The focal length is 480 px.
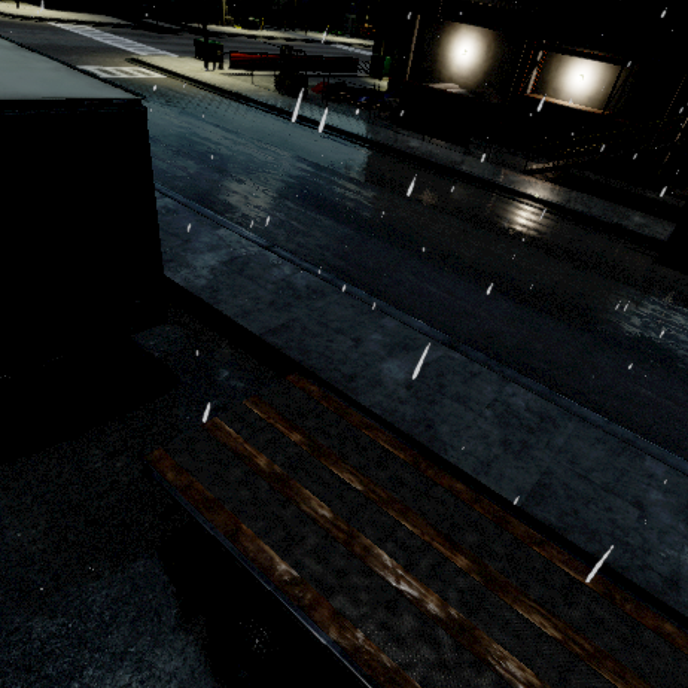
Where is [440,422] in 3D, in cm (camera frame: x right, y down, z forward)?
(147, 121, 715)

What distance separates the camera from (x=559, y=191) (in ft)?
64.0

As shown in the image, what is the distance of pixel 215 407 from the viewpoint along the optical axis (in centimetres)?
742

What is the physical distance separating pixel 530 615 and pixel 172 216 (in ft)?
37.6

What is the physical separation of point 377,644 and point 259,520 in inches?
54.6

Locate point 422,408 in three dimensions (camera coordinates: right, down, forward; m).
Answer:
(1.22, 1.03, 7.35)

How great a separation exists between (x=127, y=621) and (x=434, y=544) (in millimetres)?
3256

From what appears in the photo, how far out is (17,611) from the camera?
4595mm

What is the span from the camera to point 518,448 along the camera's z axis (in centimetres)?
690

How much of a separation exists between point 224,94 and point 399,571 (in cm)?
2810

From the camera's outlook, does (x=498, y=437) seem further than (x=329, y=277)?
No

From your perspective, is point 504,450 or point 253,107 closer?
point 504,450

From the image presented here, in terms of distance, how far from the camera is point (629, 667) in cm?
339

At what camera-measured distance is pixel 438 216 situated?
15.8 metres

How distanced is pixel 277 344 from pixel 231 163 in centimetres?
1128

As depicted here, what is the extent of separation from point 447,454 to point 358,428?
6.77 feet

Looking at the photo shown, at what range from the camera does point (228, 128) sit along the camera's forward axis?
21.1 m

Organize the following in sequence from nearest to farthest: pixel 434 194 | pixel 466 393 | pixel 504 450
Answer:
pixel 504 450 < pixel 466 393 < pixel 434 194

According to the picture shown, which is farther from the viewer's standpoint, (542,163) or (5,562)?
(542,163)

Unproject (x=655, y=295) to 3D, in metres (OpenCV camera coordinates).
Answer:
(8.45, -1.26, 13.01)

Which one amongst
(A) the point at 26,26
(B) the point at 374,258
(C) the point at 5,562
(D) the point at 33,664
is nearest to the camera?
(D) the point at 33,664

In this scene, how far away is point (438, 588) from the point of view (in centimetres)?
372

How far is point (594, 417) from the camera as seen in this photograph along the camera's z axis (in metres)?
7.73
